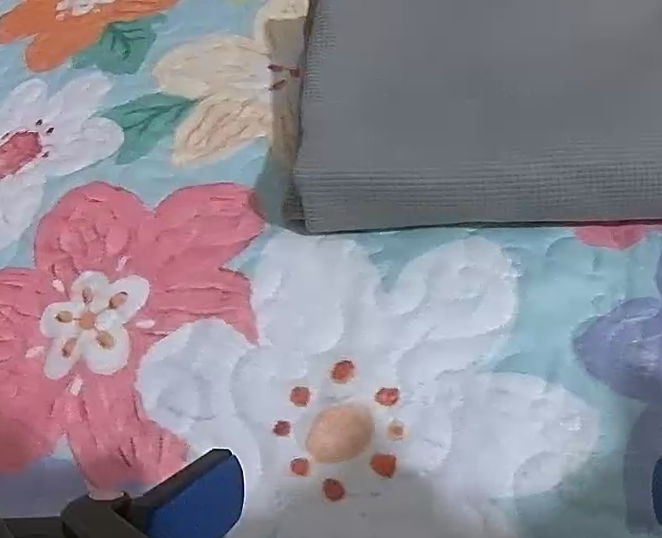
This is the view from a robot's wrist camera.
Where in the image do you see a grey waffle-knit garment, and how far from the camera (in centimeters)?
(546,106), 26.9 cm
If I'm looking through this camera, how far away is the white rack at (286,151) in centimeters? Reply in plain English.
I don't see a white rack.
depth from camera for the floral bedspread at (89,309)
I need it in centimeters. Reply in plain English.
Looks like 25.3 cm.
